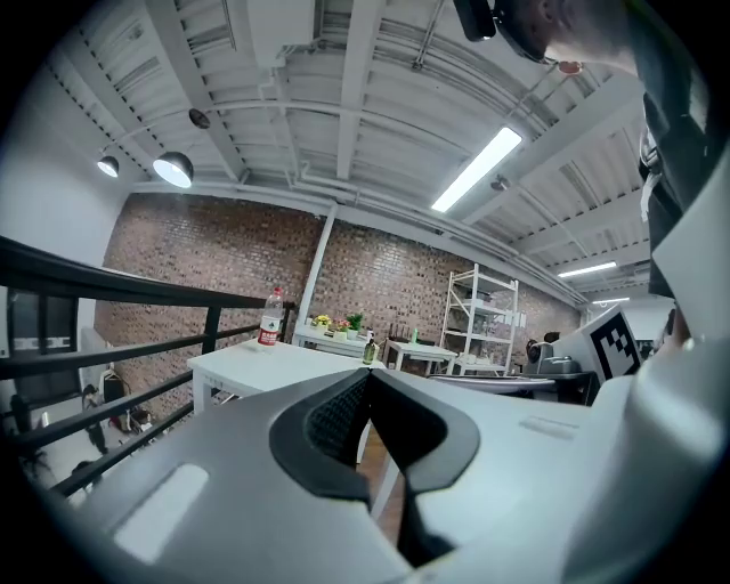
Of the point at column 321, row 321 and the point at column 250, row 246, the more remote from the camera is the point at column 250, row 246.
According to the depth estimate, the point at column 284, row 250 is 2.70 meters from the camera.
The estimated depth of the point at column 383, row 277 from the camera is 2.91 meters.
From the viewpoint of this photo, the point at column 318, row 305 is 2.65 meters away.
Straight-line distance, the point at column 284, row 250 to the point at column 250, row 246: 0.64 meters.
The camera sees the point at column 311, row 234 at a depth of 2.81 meters.
